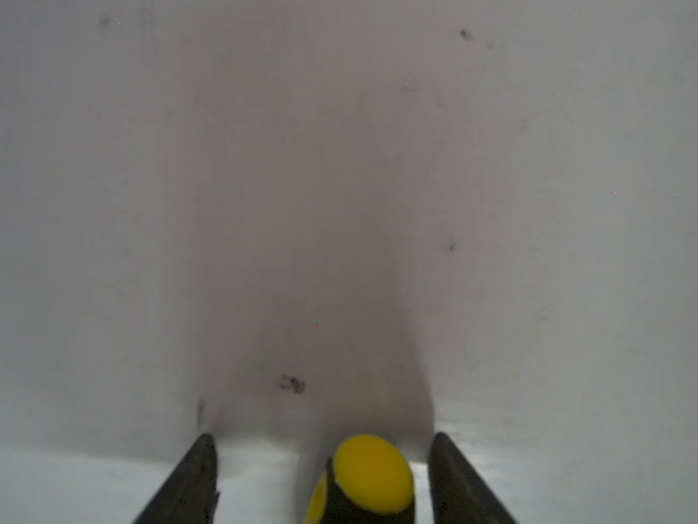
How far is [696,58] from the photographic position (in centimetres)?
8.3

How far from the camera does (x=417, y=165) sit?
0.084m

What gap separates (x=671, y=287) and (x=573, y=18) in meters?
0.062

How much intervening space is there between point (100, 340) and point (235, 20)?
76 millimetres

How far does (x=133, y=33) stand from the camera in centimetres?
7.2

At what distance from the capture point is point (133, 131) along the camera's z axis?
7.7 cm

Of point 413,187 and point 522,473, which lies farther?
point 522,473

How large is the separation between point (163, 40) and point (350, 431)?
0.318 feet

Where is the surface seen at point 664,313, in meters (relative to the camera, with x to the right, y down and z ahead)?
(0.075, 0.011, 0.096)

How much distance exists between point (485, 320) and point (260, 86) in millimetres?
73

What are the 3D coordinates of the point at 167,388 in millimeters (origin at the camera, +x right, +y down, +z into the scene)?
(-46, 30, 93)

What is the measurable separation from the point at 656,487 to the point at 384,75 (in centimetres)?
12.2

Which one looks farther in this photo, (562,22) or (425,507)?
(425,507)

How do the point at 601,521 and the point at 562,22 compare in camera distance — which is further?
the point at 601,521

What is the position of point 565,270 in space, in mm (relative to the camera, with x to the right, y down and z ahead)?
(50, 1, 92)

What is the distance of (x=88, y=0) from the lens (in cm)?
7.0

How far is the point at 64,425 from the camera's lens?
3.62 inches

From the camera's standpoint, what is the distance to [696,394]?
0.102 metres

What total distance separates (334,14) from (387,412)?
0.290 ft

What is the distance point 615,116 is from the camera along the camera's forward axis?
0.276 feet

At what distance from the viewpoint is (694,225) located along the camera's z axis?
0.091 meters
